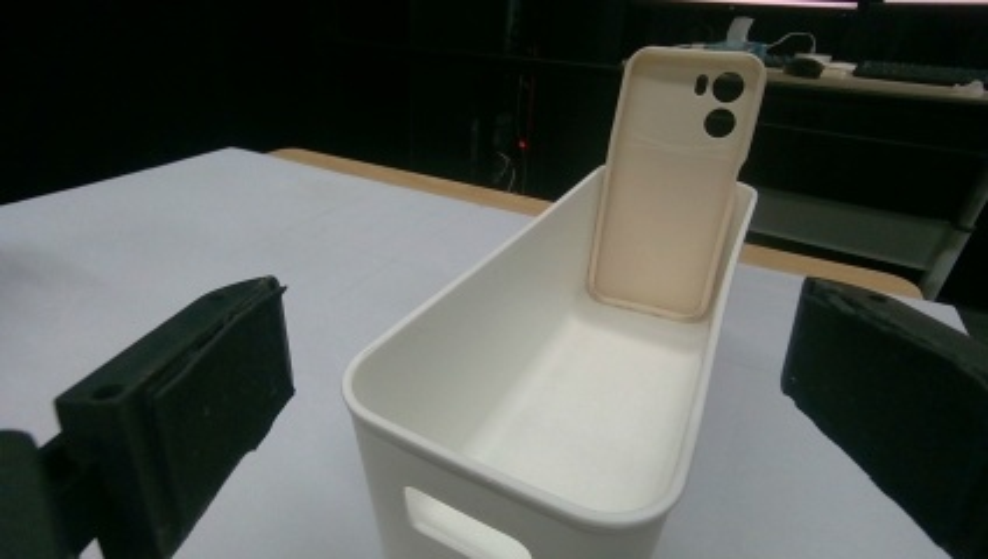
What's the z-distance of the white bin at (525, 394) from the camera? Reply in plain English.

Roughly 28.0 cm.

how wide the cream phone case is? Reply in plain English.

Around 8.1 cm, I'd say.

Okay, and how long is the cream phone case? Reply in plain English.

close to 17.0 cm

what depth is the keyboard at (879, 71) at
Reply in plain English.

Somewhere near 119.1 cm.

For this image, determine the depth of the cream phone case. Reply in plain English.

The camera is 31.3 cm from the cream phone case.

